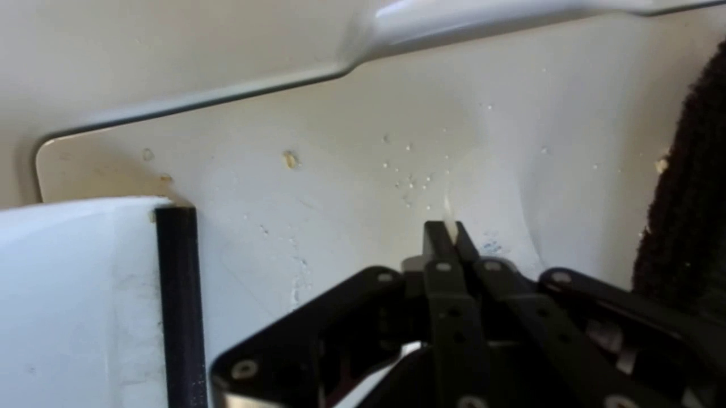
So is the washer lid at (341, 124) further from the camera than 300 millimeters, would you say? no
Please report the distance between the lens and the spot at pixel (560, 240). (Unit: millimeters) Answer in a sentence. The spot at pixel (560, 240) appears at a camera distance of 216 millimeters.
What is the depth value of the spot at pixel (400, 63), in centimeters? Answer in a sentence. The camera sees the spot at pixel (400, 63) at a depth of 22 centimeters.
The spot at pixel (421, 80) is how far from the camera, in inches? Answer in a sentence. Measured from the camera, the spot at pixel (421, 80) is 9 inches away.
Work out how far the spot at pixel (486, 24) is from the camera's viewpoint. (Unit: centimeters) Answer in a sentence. From where the picture was taken, the spot at pixel (486, 24) is about 23 centimeters away.
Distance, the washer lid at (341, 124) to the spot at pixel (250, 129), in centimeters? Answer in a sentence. Going straight from the washer lid at (341, 124) to the spot at pixel (250, 129) covers 5 centimeters.
